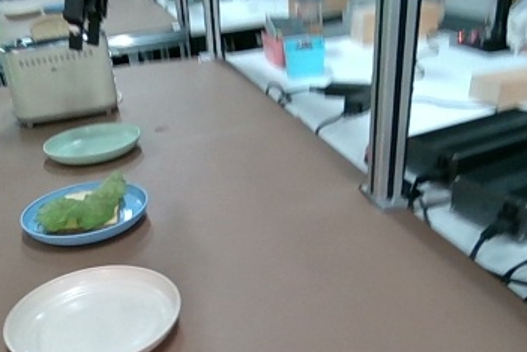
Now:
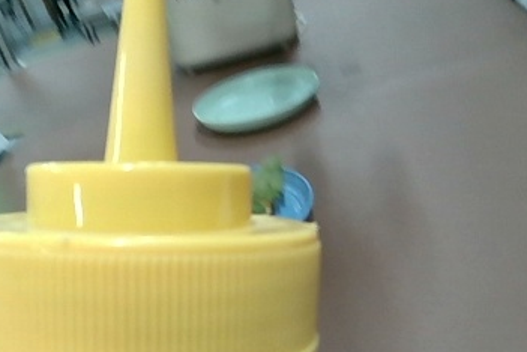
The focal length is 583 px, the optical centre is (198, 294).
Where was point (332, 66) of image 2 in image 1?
[146, 126]
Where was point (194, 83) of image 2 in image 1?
[33, 132]
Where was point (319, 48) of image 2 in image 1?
[134, 114]
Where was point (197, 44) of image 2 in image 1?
[37, 102]
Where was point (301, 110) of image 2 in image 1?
[129, 151]
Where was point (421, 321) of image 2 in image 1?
[224, 259]
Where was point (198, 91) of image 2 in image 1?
[40, 138]
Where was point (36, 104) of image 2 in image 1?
out of view
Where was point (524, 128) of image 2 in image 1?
[277, 164]
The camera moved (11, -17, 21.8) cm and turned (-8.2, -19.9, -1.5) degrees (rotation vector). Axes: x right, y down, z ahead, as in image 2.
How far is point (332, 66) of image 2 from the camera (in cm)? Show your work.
Match in image 1: (146, 126)
Lens distortion: small
With the camera's turn undone = (146, 126) rotated by (8.2, 19.9, 1.5) degrees = (361, 24)
Parallax in y = 24 - 66 = -42 px
Pixels from centre = 24 - 294 = -270 px
Depth = (focal length * move down - pixels from centre * move ahead) / parallax = (583 * (-17) - (-270) * 21.8) / (-42) = (-9911 - (-5886)) / (-42) = -4025 / (-42) = 95.8 cm
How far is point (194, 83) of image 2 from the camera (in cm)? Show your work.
Match in image 1: (33, 132)
Lens distortion: small
With the camera's turn undone = (33, 132) rotated by (8.2, 19.9, 1.5) degrees = (243, 43)
Parallax in x = 243 - 194 = 49 px
Pixels from centre = 243 - 198 = 45 px
Depth = (focal length * move right - pixels from centre * move ahead) / parallax = (583 * 11 - 45 * 21.8) / 49 = (6413 - 981) / 49 = 5432 / 49 = 110.9 cm
